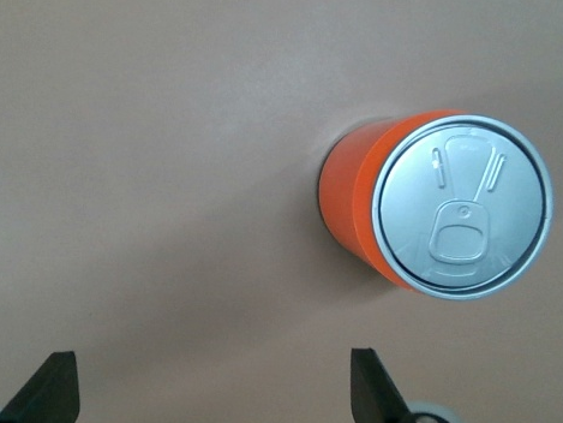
Find which of point (454, 260) and point (281, 279) lies farther from the camera.
Point (281, 279).

Between point (331, 16) and the orange can seen at (435, 203), which is nearer the lens?
The orange can seen at (435, 203).

In three-dimensional space, how far apart are point (331, 16) and the orange can seen at (435, 203)?
29.7 cm.

